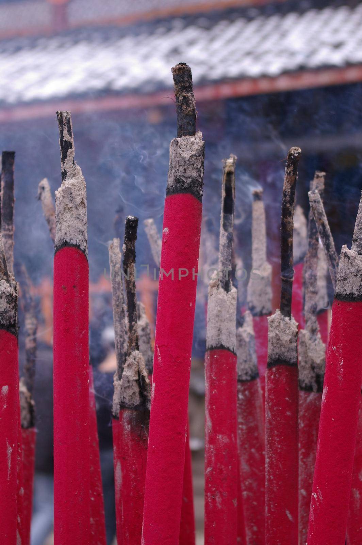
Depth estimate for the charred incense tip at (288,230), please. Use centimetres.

50cm

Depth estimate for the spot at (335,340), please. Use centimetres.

45cm

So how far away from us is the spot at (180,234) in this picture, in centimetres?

45cm

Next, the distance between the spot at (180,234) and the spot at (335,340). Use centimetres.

11cm

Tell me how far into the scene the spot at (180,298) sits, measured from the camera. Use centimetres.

45cm

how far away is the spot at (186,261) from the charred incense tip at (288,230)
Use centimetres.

8cm

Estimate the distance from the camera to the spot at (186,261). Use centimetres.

45cm

